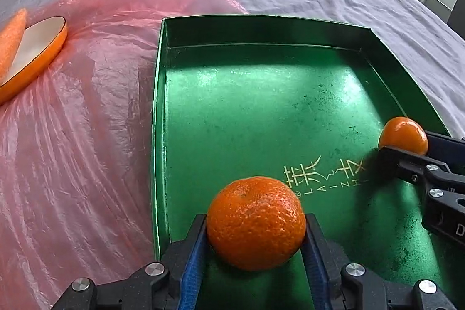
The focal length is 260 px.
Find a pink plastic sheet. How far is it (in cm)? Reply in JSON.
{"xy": [51, 169], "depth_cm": 13.3}
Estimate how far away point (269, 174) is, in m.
0.160
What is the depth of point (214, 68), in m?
0.208
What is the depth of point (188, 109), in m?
0.180
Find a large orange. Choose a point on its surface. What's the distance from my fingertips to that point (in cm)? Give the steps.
Where the fingertips would meet: at (251, 221), depth: about 13.1 cm
Large orange: at (257, 224), depth: about 9.3 cm
Ahead = object depth - fingertip depth = 9.3 - 13.1 = -3.8 cm
Right of the fingertips: about 0.2 cm
Down from the fingertips: about -0.9 cm
Straight-line distance = sqrt(ahead^2 + right^2 + down^2) = sqrt((-3.8)^2 + 0.2^2 + (-0.9)^2) = 3.9 cm
